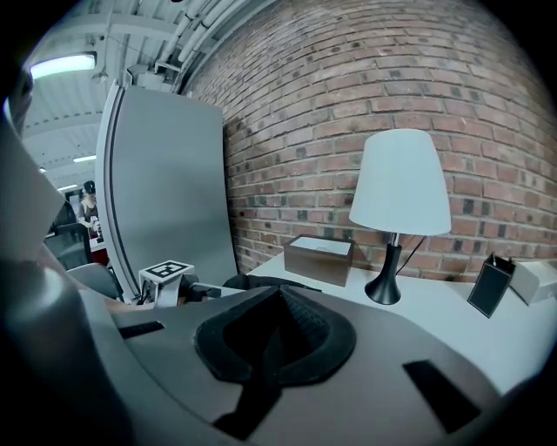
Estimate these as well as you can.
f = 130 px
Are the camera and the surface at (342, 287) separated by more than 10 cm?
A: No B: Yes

B

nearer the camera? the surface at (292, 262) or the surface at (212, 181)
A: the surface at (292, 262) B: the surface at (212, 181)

A

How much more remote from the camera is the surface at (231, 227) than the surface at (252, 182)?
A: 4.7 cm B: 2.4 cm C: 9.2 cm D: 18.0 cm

D

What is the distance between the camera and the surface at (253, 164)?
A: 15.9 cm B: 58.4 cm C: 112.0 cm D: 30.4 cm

B

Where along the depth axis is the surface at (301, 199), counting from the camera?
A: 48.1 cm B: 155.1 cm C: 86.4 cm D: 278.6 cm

A

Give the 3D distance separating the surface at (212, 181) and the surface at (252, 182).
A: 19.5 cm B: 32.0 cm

A

